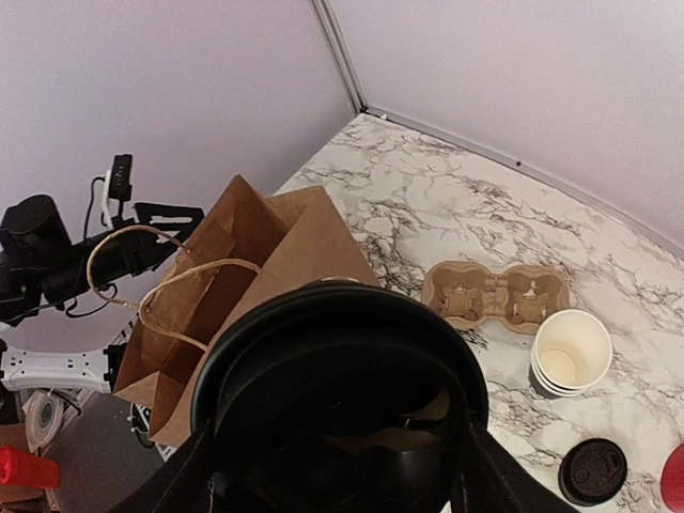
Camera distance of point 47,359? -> 45.7 cm
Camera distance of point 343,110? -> 90.2 cm
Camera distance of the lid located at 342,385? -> 8.1 cm
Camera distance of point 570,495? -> 31.6 cm
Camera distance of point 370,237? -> 65.8 cm
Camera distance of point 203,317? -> 35.1 cm
